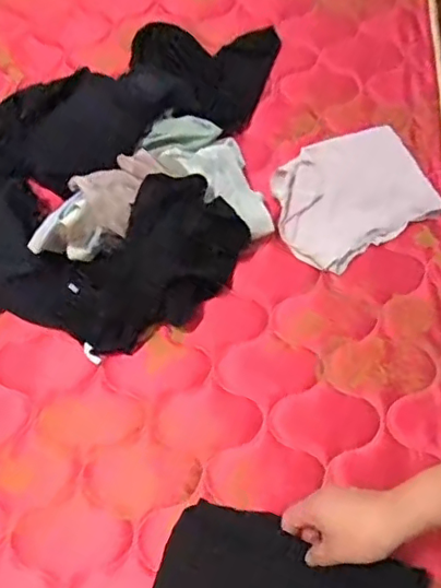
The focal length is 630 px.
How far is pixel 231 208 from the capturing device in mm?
756

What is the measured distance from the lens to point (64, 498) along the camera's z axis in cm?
63.7

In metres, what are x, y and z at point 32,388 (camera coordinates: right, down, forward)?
(-0.209, 0.107, 0.714)

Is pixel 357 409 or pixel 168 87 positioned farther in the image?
pixel 168 87

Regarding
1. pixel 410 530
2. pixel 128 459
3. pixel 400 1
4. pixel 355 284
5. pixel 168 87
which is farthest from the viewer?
pixel 400 1

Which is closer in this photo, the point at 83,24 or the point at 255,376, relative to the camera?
the point at 255,376

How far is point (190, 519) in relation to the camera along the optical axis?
58.4 cm

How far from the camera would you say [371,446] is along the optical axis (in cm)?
65.0

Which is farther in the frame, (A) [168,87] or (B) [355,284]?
(A) [168,87]

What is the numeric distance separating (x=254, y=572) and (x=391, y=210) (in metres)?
0.47

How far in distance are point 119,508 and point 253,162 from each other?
0.48 metres

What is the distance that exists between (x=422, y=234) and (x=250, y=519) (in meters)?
0.41

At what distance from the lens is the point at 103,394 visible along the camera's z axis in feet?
2.31

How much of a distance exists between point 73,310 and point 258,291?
0.728ft

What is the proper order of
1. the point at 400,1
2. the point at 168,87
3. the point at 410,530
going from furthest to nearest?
the point at 400,1
the point at 168,87
the point at 410,530

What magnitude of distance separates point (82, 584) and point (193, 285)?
1.119 feet

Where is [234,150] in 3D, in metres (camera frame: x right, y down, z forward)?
(0.019, -0.188, 0.836)

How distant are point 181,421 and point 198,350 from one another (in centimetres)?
8.4

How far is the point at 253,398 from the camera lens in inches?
27.12

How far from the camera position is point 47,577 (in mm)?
604

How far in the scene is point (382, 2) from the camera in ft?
3.26

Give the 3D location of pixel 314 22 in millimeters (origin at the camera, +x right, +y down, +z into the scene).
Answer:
(147, -416, 977)

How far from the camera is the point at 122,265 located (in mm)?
751
